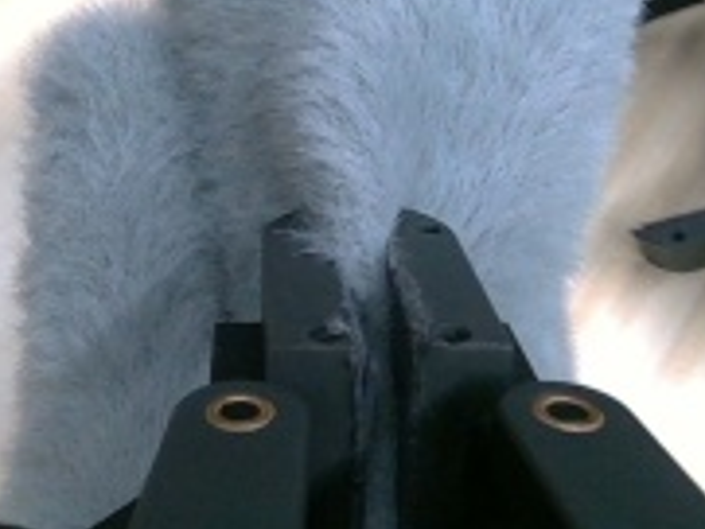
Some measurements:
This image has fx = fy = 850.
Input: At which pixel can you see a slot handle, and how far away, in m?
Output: I don't see any slot handle in this image.
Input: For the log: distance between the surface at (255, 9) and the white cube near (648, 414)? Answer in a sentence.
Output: This image doesn't seem to have a white cube in it.
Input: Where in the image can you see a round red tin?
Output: There isn't a round red tin in this view.
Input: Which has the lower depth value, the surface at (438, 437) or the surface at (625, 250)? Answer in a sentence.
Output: It's the surface at (438, 437).
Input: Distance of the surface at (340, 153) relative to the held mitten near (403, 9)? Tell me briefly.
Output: 0.022m
